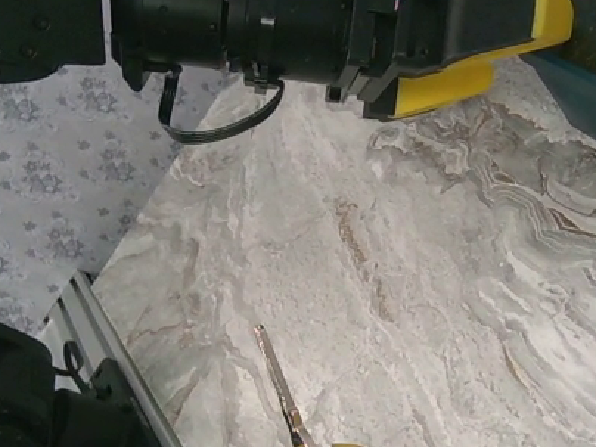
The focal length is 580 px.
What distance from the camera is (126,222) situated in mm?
738

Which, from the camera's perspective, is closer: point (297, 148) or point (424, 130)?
point (424, 130)

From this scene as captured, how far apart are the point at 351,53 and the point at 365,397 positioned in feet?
0.64

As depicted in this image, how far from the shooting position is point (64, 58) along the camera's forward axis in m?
0.23

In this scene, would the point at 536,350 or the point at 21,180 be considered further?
the point at 21,180

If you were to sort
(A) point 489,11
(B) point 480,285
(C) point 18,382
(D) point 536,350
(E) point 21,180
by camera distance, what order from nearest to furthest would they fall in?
(A) point 489,11 → (D) point 536,350 → (B) point 480,285 → (C) point 18,382 → (E) point 21,180

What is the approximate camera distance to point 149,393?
0.49 m

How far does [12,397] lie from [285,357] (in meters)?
0.19

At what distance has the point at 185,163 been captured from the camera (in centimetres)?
65.4

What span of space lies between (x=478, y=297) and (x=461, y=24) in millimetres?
152

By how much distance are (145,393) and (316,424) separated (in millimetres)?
206

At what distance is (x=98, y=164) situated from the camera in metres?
0.70

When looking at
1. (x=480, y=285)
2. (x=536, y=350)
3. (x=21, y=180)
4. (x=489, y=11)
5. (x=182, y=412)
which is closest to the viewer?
(x=489, y=11)

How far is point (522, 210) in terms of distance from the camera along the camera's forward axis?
12.51 inches

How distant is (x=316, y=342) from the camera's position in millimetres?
378

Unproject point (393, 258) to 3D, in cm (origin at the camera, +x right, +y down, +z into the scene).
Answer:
(6.1, 2.3, 36.8)

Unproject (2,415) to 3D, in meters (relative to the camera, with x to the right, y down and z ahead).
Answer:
(-0.198, 0.129, 0.382)

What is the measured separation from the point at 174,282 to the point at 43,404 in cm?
17.0

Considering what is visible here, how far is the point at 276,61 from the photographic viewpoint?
254mm

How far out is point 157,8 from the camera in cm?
23.9

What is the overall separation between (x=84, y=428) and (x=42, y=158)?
353mm

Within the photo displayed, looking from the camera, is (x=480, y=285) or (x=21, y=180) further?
(x=21, y=180)

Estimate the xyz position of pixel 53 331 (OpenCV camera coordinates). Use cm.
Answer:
(-29.1, 12.9, 68.6)
